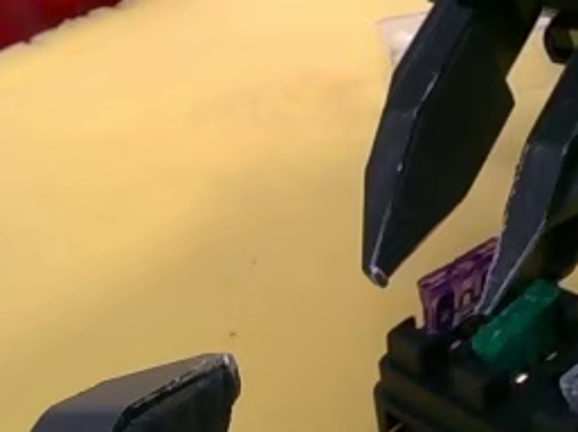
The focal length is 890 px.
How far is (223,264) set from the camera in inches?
9.93

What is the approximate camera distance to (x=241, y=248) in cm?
25.7

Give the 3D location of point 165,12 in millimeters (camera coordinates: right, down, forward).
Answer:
(-61, -104, 496)

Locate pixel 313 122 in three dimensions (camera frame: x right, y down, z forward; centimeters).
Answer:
(0.9, -3.2, 32.6)

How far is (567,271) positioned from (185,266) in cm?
12.4

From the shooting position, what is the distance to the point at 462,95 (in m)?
0.180

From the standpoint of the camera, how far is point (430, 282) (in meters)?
0.156

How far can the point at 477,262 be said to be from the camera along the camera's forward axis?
158 millimetres

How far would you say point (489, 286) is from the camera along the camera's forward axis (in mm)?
154

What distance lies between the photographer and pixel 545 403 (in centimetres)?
13.3

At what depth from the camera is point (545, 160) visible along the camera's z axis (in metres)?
0.151

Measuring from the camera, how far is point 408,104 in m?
0.174

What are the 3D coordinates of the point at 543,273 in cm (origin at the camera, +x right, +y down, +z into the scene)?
(4.5, 1.0, 15.6)

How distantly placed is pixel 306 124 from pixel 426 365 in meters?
0.186
